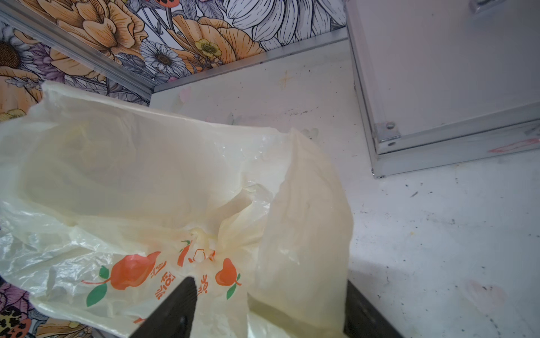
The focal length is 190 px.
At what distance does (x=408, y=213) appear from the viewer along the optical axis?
0.265 metres

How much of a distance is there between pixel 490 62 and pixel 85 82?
84.3 centimetres

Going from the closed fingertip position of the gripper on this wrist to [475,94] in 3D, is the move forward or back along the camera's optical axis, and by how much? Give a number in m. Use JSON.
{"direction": "forward", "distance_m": 0.036}

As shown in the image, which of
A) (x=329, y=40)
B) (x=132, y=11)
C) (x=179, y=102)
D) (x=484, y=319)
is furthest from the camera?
(x=179, y=102)

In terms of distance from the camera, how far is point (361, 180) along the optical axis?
30.0 centimetres

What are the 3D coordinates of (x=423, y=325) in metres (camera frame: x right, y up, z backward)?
(0.203, -0.173, -0.239)

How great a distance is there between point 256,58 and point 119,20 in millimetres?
327

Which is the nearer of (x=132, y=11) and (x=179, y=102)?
(x=132, y=11)

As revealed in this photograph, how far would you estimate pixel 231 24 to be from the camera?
1.337 ft

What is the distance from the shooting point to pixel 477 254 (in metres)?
0.228

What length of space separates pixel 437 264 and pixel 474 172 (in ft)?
0.390

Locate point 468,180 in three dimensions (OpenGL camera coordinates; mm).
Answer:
(261, -1, -242)

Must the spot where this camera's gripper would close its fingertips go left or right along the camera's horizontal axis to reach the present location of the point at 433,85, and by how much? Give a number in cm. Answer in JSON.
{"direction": "right", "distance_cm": 12.8}

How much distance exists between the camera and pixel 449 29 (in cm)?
14.3

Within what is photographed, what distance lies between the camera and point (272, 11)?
36.6cm

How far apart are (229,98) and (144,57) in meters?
0.314

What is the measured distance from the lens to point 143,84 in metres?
0.684

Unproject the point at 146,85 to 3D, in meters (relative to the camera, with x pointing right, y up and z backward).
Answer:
(-0.429, 0.320, -0.688)

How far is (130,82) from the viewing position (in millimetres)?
655

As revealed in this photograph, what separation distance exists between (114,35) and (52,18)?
136mm

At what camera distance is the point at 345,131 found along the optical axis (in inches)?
12.76

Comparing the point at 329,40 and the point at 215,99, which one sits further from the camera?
the point at 215,99

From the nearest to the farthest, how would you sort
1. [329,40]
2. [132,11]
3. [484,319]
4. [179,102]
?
[484,319] → [329,40] → [132,11] → [179,102]

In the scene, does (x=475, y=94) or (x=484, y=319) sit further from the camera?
(x=484, y=319)

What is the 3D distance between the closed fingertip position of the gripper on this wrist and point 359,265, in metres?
0.248

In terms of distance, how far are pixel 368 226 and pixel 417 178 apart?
0.093 m

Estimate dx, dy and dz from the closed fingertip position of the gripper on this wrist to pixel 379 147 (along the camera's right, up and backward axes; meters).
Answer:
(0.100, 0.076, -0.069)
